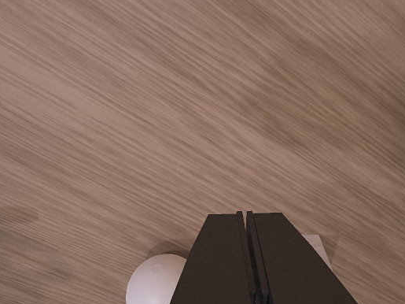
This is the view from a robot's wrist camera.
[INFO] depth to the bulb at pixel [153, 291]: 167 mm
[INFO] the surface at [319, 65] / the bulb at pixel [153, 291] distance: 129 mm
[INFO] point-to-point distance the surface at [97, 250]–the surface at [10, 297]: 75 mm
[INFO] 3D dist the surface at [333, 155] to the surface at [80, 139]: 120 mm
[INFO] camera-nearest of the surface at [10, 297] and the surface at [319, 65]: the surface at [319, 65]
[INFO] the surface at [112, 246] camera distance: 197 mm
